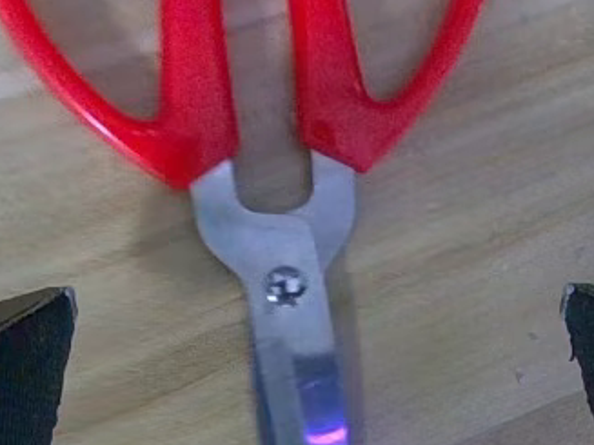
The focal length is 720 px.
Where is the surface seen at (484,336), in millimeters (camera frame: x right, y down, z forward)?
(35, 22, 137)

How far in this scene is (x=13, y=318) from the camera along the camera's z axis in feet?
0.265

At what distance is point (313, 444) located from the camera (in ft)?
0.405

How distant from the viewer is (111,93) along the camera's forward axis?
124mm

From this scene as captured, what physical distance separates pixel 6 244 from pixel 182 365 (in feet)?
0.121

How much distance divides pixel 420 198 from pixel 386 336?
0.026 meters

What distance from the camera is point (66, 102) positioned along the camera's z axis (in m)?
0.117

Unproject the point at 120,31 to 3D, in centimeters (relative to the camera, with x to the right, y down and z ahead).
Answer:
(-3.1, -3.3, 12.4)

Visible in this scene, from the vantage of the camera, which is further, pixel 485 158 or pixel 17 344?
pixel 485 158

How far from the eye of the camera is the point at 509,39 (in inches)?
5.56

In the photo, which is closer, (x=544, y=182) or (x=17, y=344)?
(x=17, y=344)

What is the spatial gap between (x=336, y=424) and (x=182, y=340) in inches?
1.21

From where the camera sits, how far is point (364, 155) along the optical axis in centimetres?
12.8

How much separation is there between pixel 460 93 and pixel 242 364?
0.065 m

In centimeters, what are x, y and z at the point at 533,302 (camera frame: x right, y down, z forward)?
(4.5, 1.6, 14.0)

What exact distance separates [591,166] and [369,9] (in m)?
0.053

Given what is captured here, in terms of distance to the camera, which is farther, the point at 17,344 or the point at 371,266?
the point at 371,266

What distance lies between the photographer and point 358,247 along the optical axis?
0.434 feet

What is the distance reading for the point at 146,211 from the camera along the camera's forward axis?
0.125 meters

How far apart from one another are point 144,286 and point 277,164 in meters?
0.032

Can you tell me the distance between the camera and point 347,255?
0.132 metres
